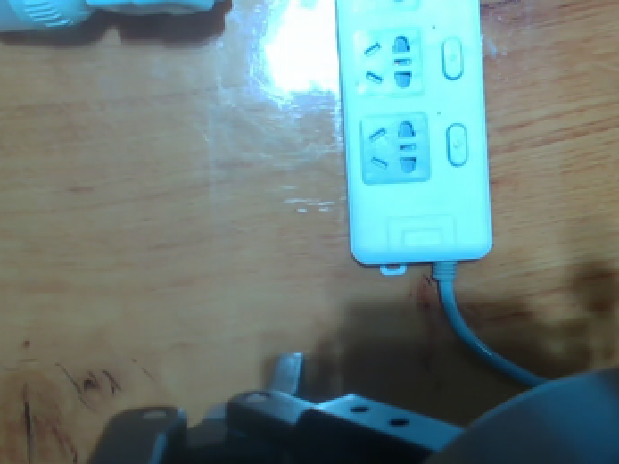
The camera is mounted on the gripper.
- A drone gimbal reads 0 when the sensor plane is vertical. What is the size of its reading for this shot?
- 84°
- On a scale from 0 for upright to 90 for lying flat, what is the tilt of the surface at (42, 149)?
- 90°
